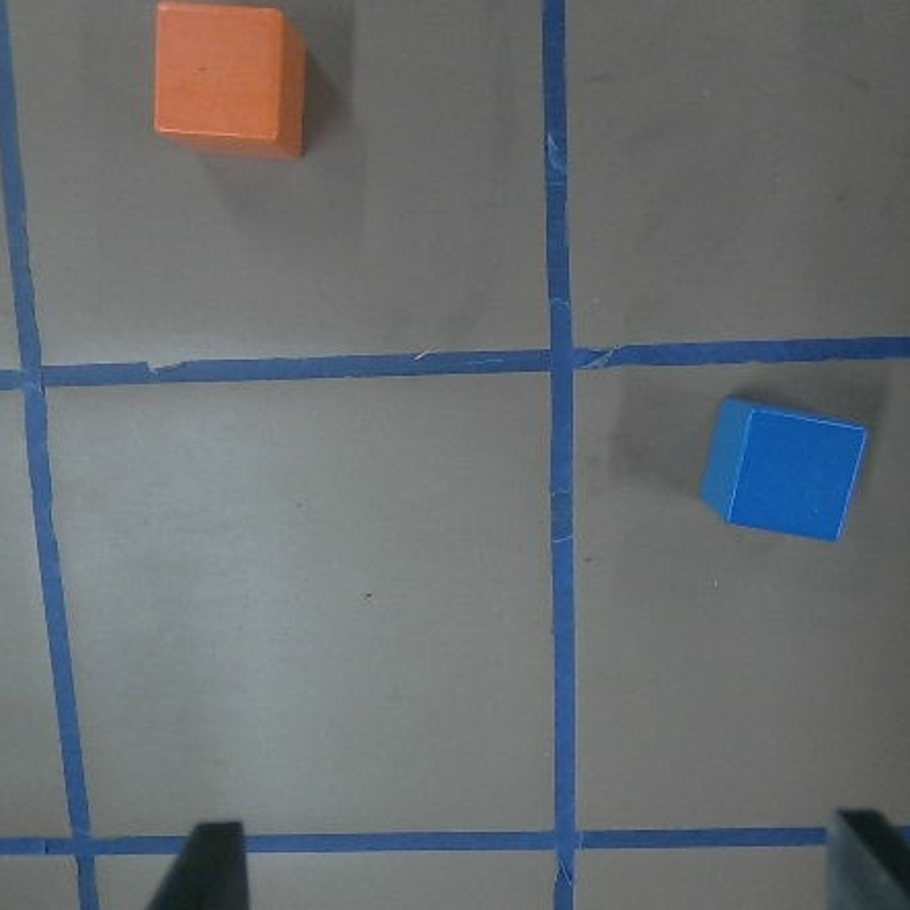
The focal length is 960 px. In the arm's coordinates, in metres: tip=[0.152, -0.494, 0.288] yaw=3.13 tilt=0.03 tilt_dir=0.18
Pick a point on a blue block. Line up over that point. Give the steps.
Blue block: at (781, 467)
Going straight down, the gripper lands at: (507, 542)
Gap right in the picture ≈ 0.112 m
Gap up in the picture ≈ 0.038 m
Picture right, in the arm's axes = (cos(yaw), sin(yaw)) = (cos(3.13), sin(3.13)) = (-1.000, 0.012)
Picture up, in the arm's axes = (-sin(yaw), cos(yaw)) = (-0.012, -1.000)
Move = gap right * picture right + gap up * picture up = 0.112 * (-1.000, 0.012) + 0.038 * (-0.012, -1.000) = (-0.112, -0.037) m
Goal = tip + move = (0.152, -0.494) + (-0.112, -0.037) = (0.040, -0.531) m
Length of the move = sqrt((-0.112)^2 + (-0.037)^2) = 0.118 m
Lined up to begin with (within 0.02 m)? 0.118 >= 0.02, so no
